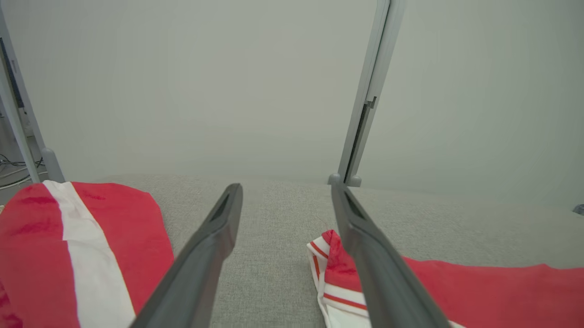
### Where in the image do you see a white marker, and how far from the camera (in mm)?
There isn't a white marker in this view.

### Give the depth of the garment located at (478, 292) relative to the camera.
The garment located at (478, 292) sits about 224mm away.

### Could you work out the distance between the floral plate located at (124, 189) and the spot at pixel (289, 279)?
The camera can't see the floral plate from here.

